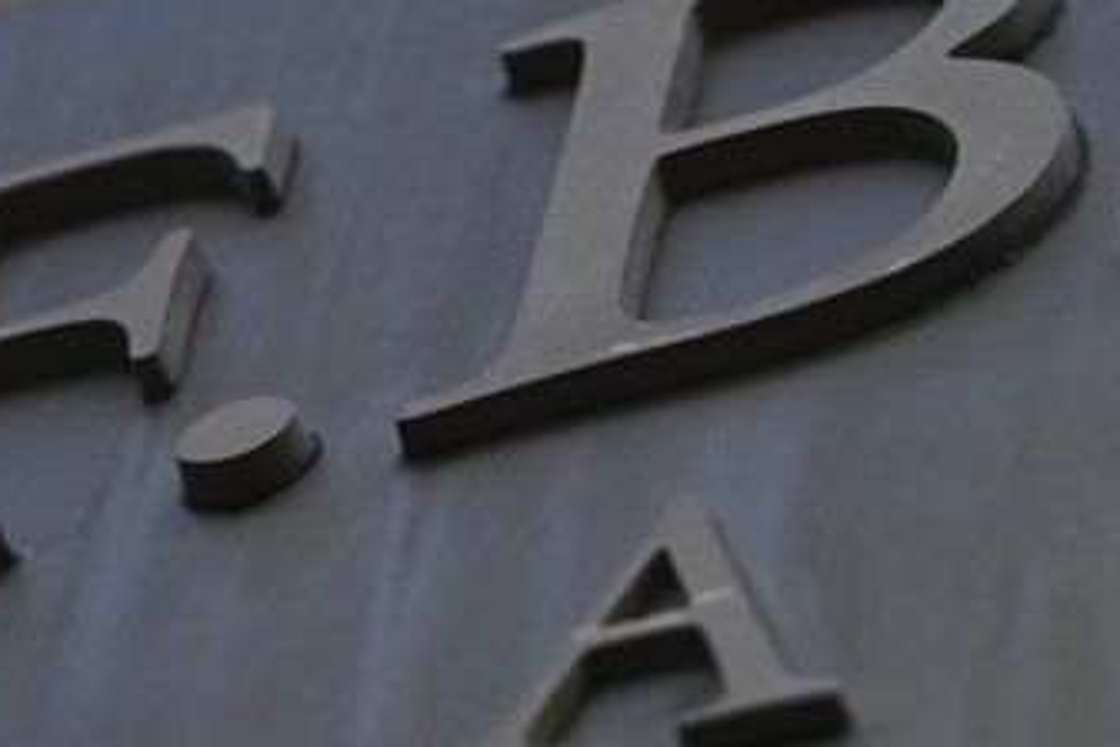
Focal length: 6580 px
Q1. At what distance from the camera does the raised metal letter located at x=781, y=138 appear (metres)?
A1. The raised metal letter located at x=781, y=138 sits about 2.05 m away.

